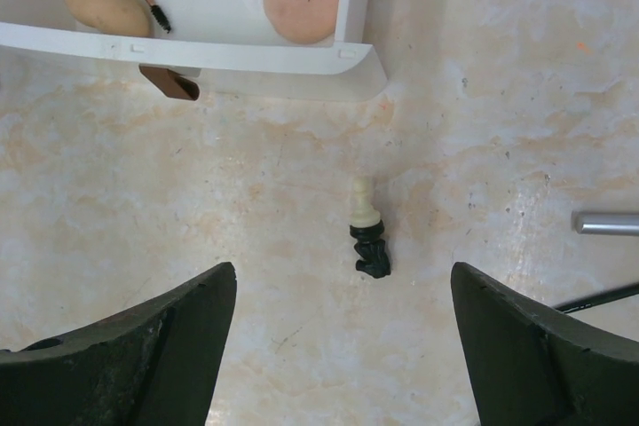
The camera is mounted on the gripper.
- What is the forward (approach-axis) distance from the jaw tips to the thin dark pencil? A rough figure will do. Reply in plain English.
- Looks like 4 centimeters.
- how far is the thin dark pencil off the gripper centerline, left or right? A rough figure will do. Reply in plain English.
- Roughly 16 centimeters to the right for the thin dark pencil.
